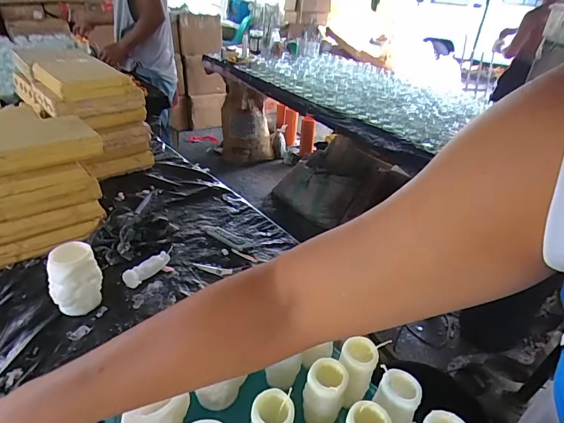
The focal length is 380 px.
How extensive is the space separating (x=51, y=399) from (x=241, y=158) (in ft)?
8.06

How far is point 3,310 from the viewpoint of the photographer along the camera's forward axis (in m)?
0.61

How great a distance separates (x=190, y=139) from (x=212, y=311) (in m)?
2.66

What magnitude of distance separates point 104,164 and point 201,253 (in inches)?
16.26

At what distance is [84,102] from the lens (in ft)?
2.75

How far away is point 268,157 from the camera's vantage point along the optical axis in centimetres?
275.7

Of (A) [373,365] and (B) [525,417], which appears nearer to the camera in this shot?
(A) [373,365]

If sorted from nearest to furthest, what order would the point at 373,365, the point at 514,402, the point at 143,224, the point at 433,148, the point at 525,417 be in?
the point at 373,365 → the point at 525,417 → the point at 143,224 → the point at 514,402 → the point at 433,148

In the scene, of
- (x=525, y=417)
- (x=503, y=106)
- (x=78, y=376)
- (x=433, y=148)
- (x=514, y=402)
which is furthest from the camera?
(x=433, y=148)

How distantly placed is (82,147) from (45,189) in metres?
0.10

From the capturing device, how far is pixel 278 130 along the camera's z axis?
2835 mm

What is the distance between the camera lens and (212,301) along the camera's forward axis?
1.050ft

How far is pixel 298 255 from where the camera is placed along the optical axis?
33.0cm

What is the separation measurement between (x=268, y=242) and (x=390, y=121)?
3.966ft

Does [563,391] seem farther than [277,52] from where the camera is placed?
No

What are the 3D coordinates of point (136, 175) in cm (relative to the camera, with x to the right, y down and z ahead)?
(-39.2, -9.6, 102.2)

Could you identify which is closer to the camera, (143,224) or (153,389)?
(153,389)

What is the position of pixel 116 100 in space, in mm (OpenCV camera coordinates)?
(-387, -259, 884)

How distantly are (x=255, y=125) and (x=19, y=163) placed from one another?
76.82 inches

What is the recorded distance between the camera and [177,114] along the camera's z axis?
8.745 feet

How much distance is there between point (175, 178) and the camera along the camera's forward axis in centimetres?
102.3

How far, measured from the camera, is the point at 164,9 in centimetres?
154.0

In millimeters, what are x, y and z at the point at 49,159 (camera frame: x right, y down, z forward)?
(-408, -91, 665)
